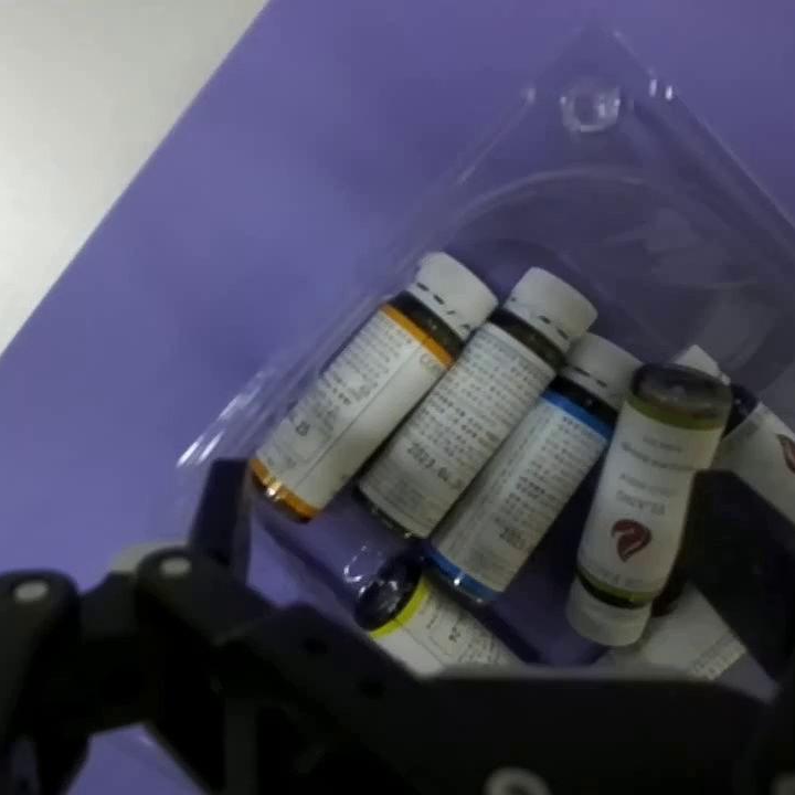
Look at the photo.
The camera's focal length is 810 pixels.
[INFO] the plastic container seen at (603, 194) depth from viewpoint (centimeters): 22.6
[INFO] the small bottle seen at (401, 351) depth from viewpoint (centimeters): 20.3
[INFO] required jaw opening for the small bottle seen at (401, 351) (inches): 0.9
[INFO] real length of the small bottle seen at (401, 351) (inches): 3.0
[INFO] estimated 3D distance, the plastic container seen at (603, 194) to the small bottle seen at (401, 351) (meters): 0.077
